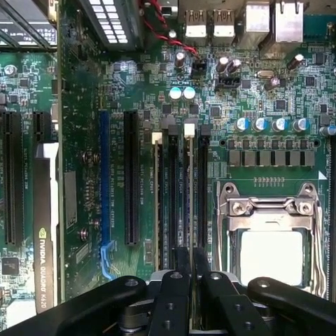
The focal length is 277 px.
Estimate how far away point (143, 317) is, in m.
0.095
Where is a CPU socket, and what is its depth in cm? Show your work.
Position in the image: (271, 239)
Edges: (217, 239), (323, 239)
Size in pixels = 323 - 217 = 106 px
Real size ~ 7.4 cm
Depth = focal length * real size / size in pixels = 277 * 7.4 / 106 = 19.3 cm
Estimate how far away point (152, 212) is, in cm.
19.3
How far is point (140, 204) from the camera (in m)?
0.193
